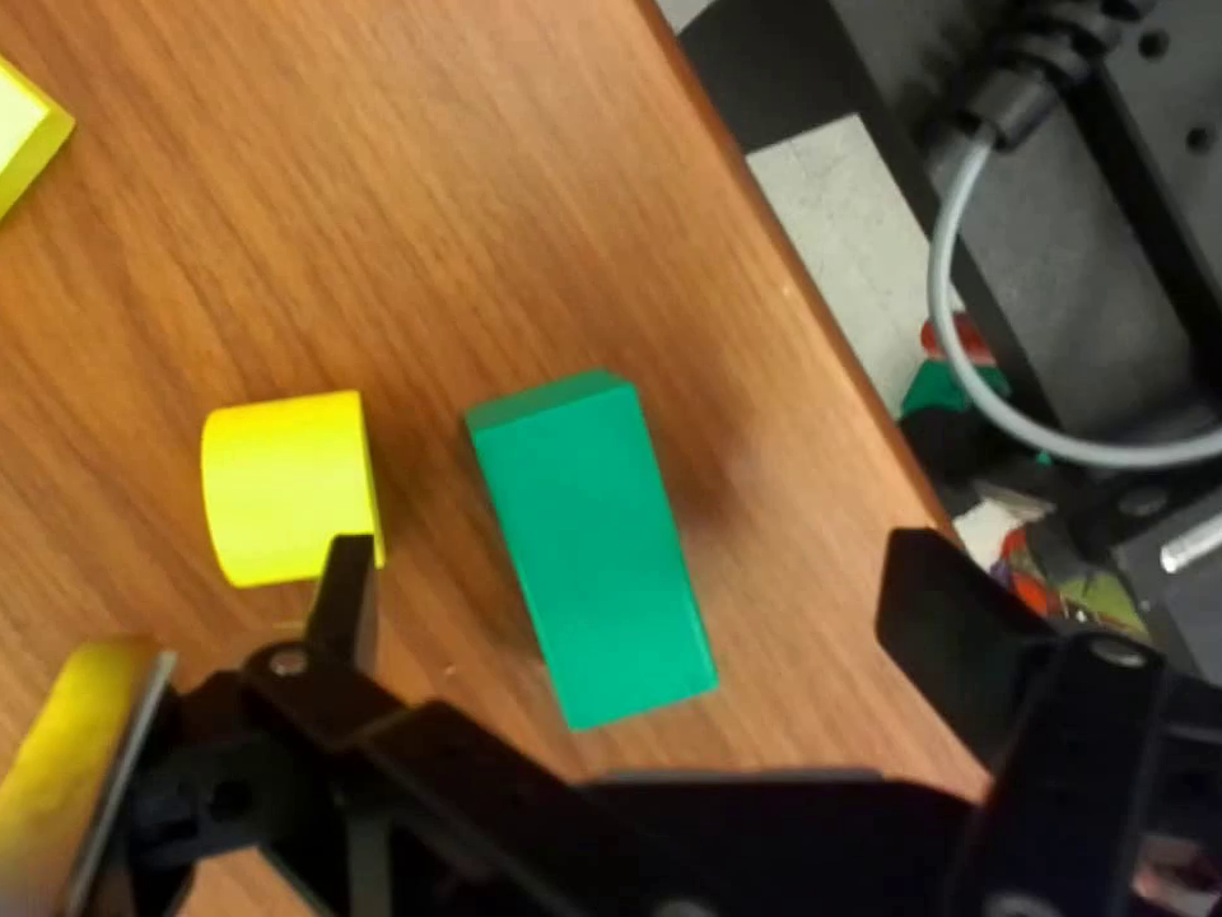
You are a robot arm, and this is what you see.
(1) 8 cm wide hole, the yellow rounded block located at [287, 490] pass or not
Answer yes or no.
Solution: Yes.
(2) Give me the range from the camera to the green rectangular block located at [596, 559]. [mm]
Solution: 176 mm.
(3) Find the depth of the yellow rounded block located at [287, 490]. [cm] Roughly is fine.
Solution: 18 cm.
